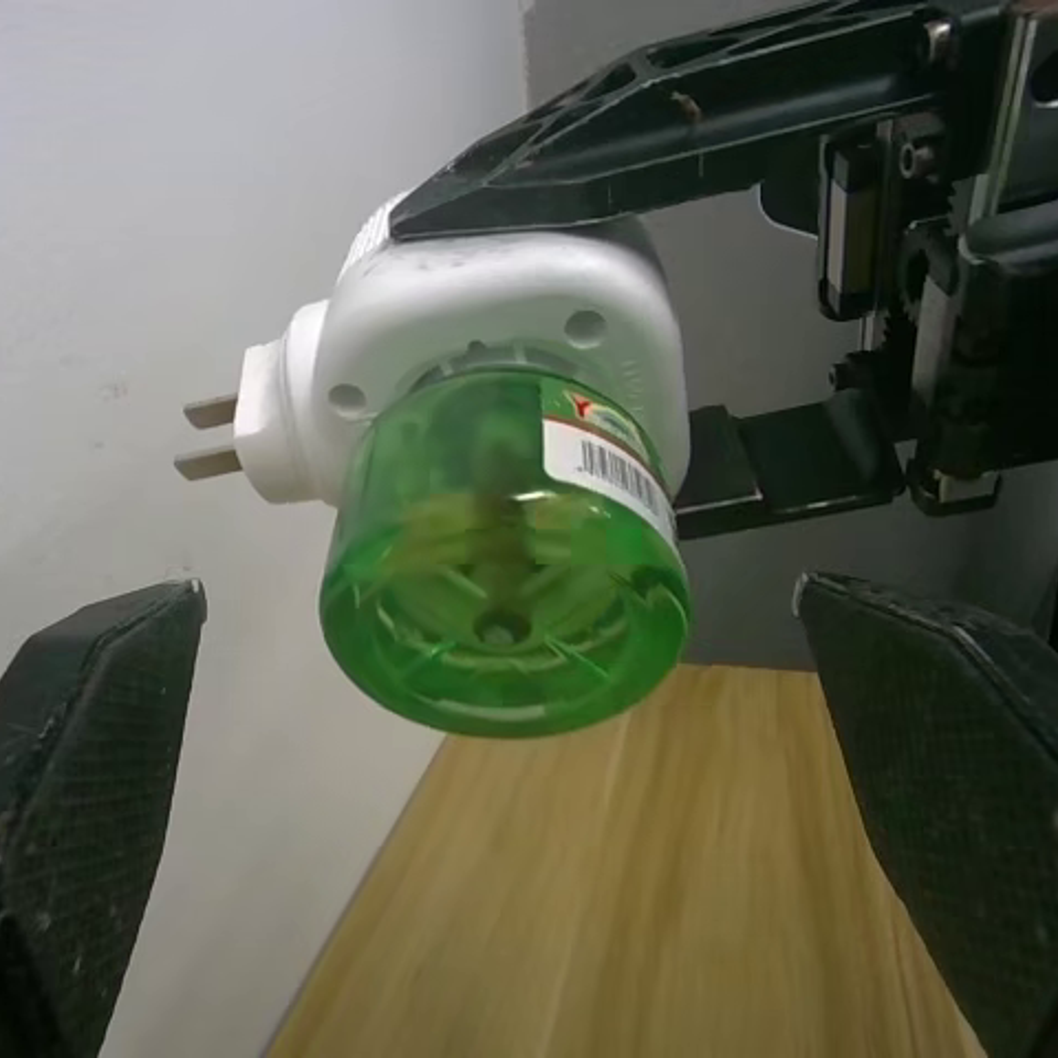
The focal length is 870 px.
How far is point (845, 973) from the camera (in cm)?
32.3
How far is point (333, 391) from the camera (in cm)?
11.3
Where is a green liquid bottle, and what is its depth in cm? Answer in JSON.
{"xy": [505, 594], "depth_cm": 9.7}
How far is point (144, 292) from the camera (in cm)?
29.5
